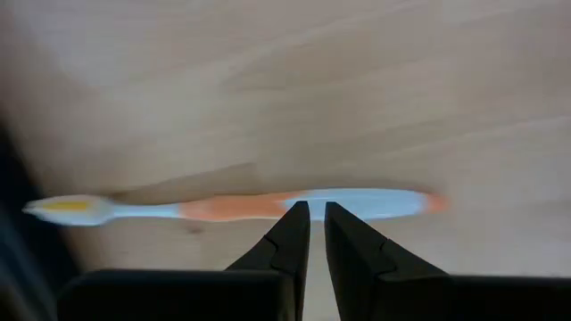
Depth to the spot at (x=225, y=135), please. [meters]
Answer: 0.134 meters or so.
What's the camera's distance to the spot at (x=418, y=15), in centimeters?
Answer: About 11.2 centimeters.
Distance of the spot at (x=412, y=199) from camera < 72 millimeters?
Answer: Nope.
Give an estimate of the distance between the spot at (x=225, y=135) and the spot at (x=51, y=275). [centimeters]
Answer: Just about 12.4 centimeters.
